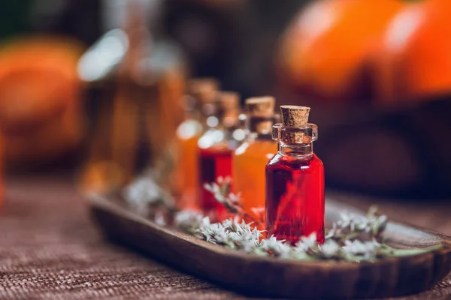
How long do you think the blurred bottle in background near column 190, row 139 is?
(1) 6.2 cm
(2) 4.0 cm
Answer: 1
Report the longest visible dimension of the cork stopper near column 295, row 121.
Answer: 1.3 cm
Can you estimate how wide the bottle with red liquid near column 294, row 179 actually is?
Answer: 2.0 cm
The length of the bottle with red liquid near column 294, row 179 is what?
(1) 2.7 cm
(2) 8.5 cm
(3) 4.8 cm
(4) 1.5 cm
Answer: 3
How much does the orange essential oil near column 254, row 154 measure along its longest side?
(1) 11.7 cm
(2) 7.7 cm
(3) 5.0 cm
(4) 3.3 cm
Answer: 3
